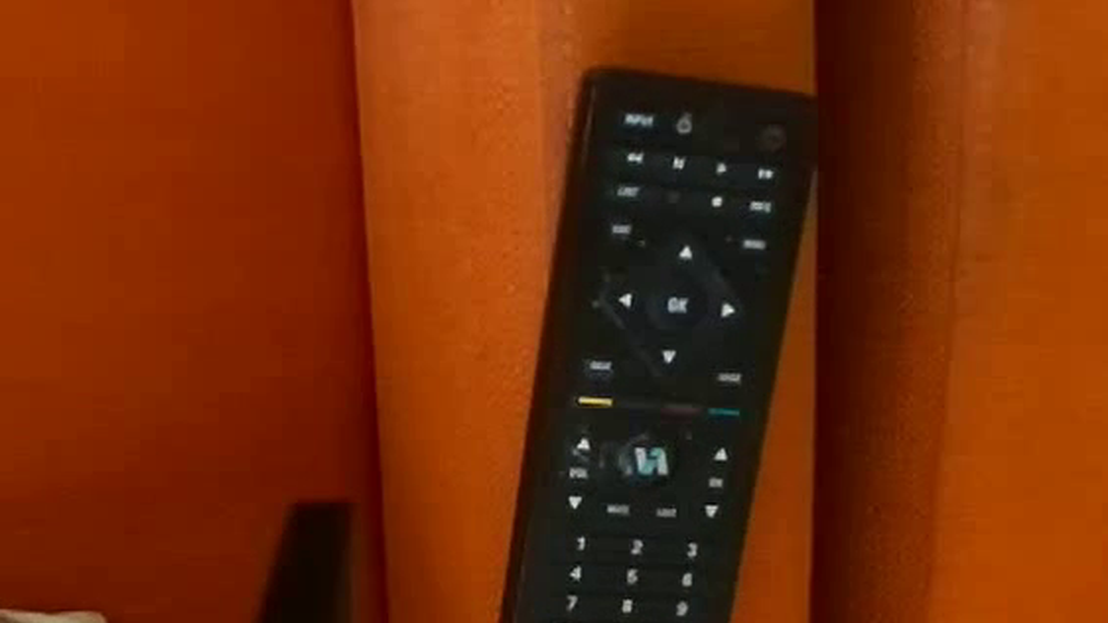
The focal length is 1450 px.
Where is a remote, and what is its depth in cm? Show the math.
Pixel: (694, 150)
Edge pixels: (534, 394), (762, 430)
Apparent size = sqrt((762 - 534)**2 + (430 - 394)**2) = 231 px
Actual size ~ 5.7 cm
Depth = focal length * actual size / apparent size = 1450 * 5.7 / 231 = 35.8 cm
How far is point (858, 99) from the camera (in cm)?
39.8
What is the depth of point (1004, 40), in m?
0.36
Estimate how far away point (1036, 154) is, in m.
0.37
